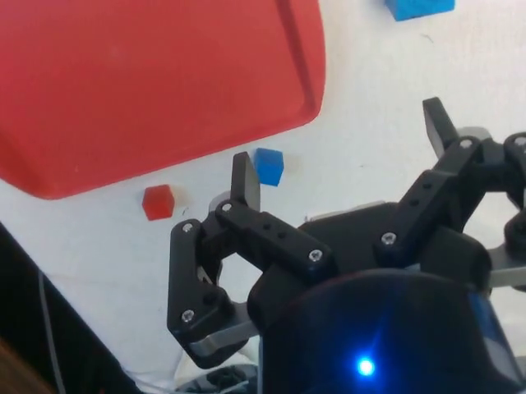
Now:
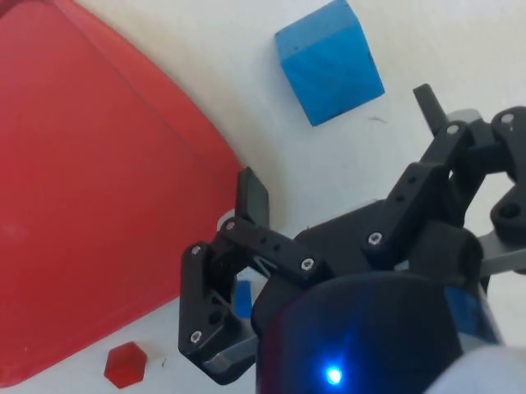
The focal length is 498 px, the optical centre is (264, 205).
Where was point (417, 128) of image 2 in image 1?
[452, 53]
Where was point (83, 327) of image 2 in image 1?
[134, 161]
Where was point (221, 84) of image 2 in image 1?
out of view
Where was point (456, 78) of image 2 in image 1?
[492, 21]
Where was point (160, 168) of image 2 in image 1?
[254, 33]
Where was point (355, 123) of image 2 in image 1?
[411, 36]
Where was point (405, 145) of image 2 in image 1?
[439, 65]
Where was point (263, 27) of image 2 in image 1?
out of view
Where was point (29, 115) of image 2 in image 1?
out of view
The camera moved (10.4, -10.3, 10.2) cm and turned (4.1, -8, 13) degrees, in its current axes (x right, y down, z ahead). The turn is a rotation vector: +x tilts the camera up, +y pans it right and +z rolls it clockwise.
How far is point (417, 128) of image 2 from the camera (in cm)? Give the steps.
Match in image 1: (452, 53)
Lens distortion: small
With the camera's turn undone = (452, 53) rotated by (-4.1, 8, -13) degrees = (493, 36)
Parallax in y = 36 - 128 = -92 px
Pixels from centre = 36 - 205 = -169 px
Depth = (focal length × move down - pixels from centre × move ahead) / parallax = (498 × (-10.3) - (-169) × 10.2) / (-92) = (-5129.4 - (-1723.8)) / (-92) = -3405.6 / (-92) = 37.0 cm
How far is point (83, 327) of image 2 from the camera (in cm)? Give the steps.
Match in image 1: (134, 161)
Lens distortion: small
With the camera's turn undone = (134, 161) rotated by (-4.1, 8, -13) degrees = (203, 219)
Parallax in x = 203 - 83 = 120 px
Pixels from centre = 203 - 264 = -61 px
Depth = (focal length × move right - pixels from centre × move ahead) / parallax = (498 × 10.4 - (-61) × 10.2) / 120 = (5179.2 - (-622.2)) / 120 = 5801.4 / 120 = 48.3 cm
